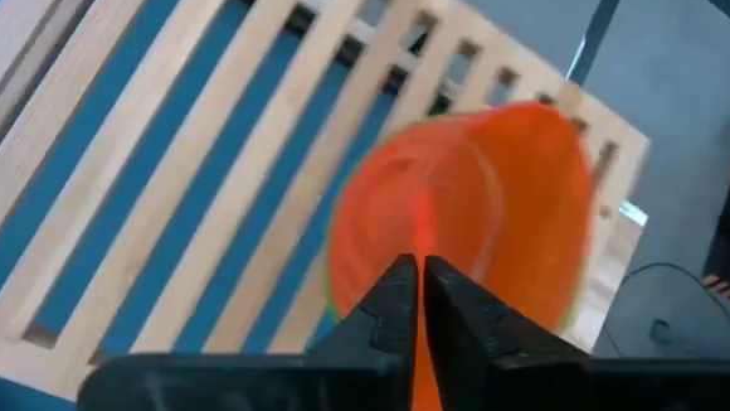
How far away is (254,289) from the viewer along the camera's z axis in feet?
0.594

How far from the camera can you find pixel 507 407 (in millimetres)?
51

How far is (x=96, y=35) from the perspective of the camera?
0.496ft

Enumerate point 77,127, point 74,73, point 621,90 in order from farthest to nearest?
point 621,90 > point 77,127 > point 74,73

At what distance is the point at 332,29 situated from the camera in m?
0.182

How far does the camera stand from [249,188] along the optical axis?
0.177 meters

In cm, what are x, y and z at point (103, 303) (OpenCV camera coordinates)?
(-9.6, 3.6, 15.3)

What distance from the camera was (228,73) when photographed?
0.163 m

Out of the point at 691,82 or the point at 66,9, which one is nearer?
the point at 66,9

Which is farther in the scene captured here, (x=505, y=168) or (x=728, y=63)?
(x=728, y=63)

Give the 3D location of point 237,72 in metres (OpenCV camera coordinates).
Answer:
(-0.051, -0.053, 0.164)

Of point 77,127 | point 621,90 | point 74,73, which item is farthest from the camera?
point 621,90

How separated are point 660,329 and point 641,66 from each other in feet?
2.984

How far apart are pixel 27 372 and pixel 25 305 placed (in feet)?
0.078

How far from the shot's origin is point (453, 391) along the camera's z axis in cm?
7.5

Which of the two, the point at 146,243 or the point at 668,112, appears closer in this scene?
the point at 146,243

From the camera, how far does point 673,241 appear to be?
1387mm

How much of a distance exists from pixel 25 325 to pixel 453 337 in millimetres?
157

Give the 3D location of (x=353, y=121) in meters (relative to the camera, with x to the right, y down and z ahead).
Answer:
(-0.005, -0.039, 0.190)

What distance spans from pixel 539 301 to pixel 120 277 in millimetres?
156

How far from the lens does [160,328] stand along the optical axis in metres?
0.168

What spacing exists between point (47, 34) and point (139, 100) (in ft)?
0.131

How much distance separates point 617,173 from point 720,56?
5.955 ft
